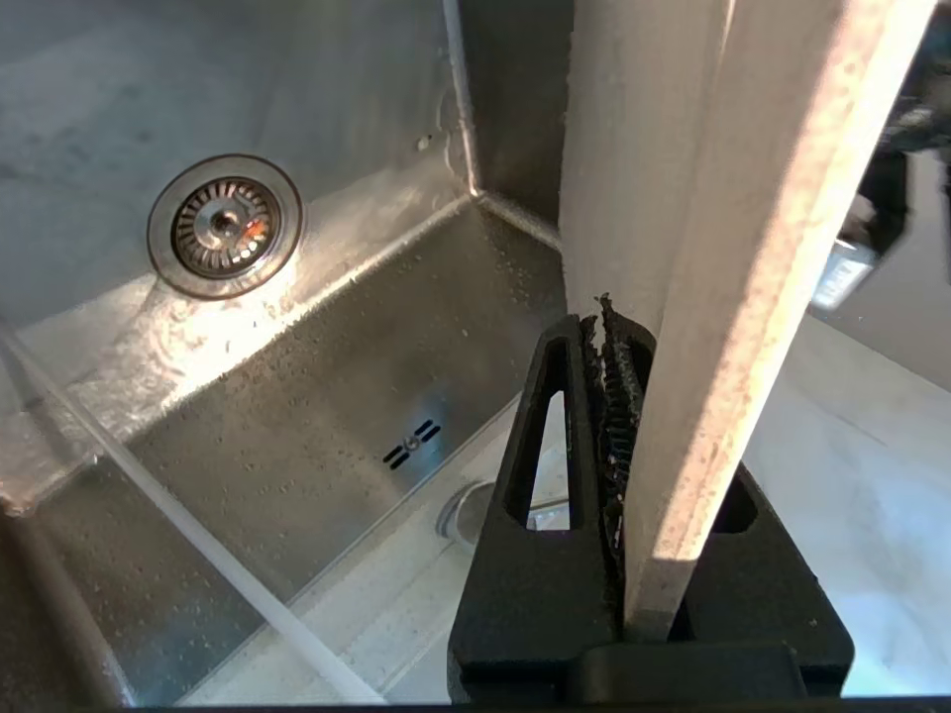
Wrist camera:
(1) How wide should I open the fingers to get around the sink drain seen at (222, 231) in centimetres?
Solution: The sink drain seen at (222, 231) has a width of 11.5 cm.
